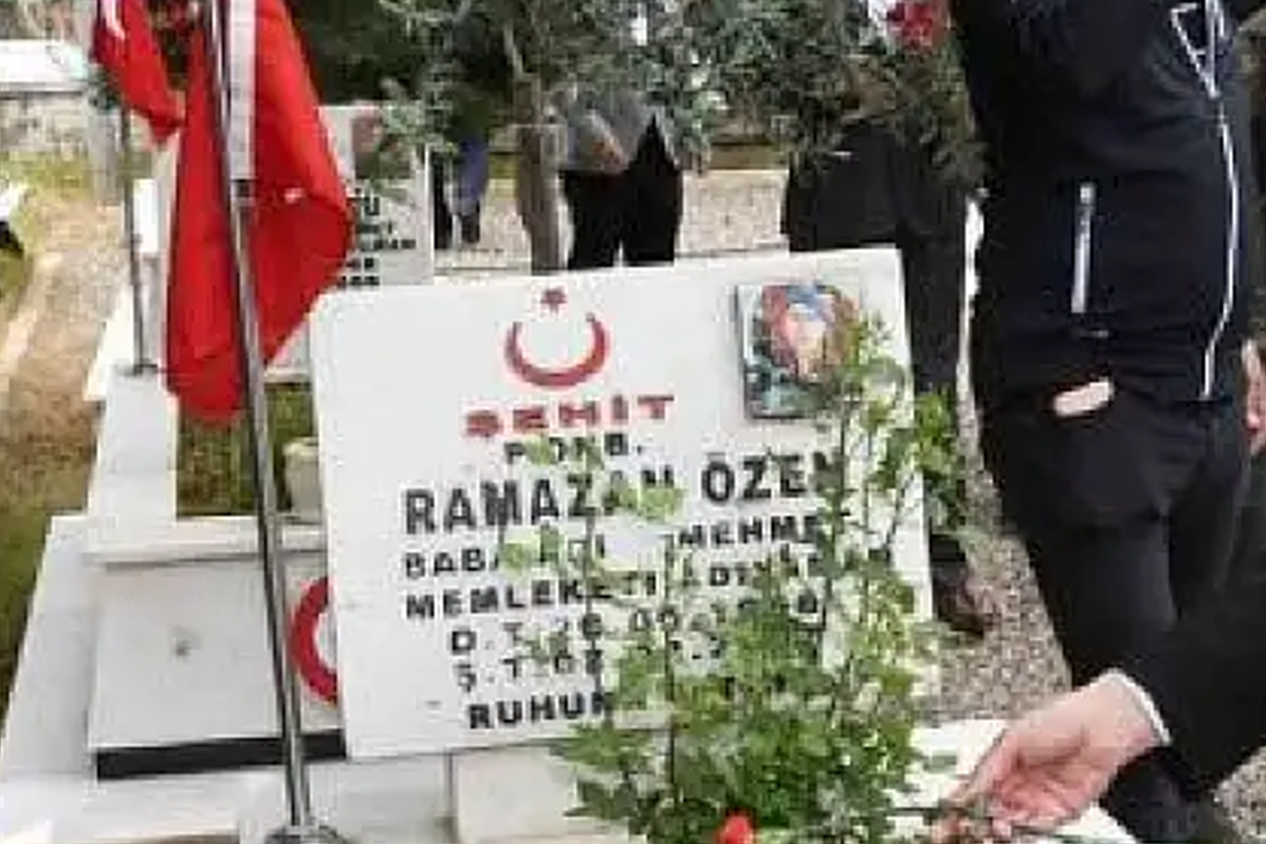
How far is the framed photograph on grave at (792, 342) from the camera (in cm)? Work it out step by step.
Edge pixels: (799, 280), (799, 420)
Physical size ≈ 20.3 cm
Apparent size = 420 − 280 = 140 px
Focal length ≈ 2600 px
Distance from the camera = focal length × physical size / apparent size = 2600 × 20.3 / 140 = 377.0 cm
